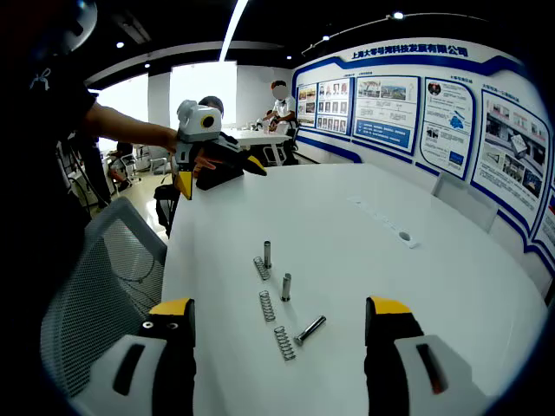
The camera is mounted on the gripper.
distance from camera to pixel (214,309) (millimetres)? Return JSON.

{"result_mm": 248}

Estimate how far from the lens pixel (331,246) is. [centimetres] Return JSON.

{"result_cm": 39.8}

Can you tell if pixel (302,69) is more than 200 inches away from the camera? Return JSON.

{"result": false}

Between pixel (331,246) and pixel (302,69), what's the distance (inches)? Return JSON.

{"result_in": 183.5}

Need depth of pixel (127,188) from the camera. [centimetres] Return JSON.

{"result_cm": 272.6}

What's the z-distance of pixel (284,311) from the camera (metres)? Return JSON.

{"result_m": 0.257}

